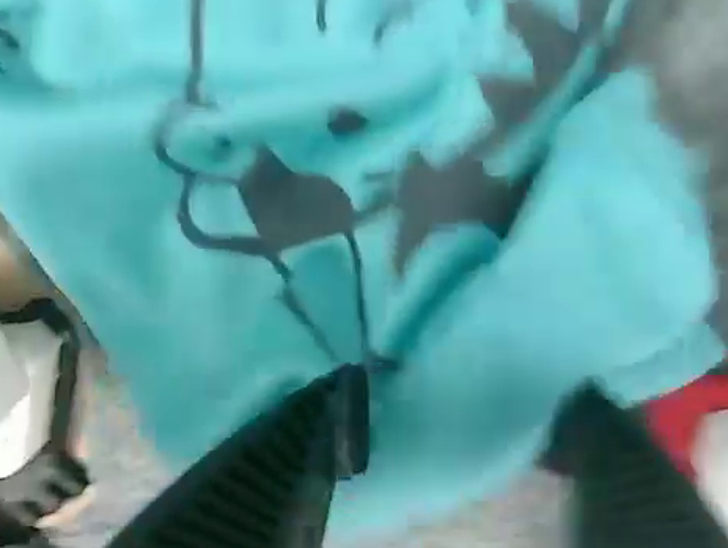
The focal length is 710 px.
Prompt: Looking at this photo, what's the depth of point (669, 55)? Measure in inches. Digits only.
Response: 6.4

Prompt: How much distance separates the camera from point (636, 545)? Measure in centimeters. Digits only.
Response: 8.6

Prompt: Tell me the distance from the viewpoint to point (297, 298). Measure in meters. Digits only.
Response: 0.192

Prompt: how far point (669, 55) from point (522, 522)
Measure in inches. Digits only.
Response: 6.0

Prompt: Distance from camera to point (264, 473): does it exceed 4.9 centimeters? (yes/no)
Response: Yes.

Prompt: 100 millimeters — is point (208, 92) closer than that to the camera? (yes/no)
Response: No.

